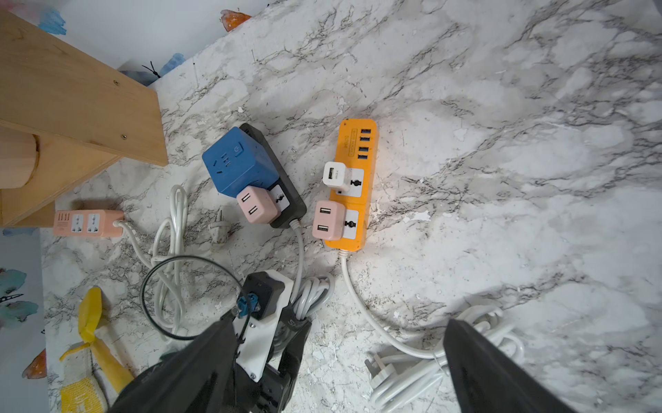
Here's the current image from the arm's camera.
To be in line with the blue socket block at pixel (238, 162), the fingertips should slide 11.5 centimetres to the left.
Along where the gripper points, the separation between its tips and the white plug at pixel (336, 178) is 18.9 centimetres.
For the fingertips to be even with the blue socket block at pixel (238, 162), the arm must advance 20.5 centimetres.
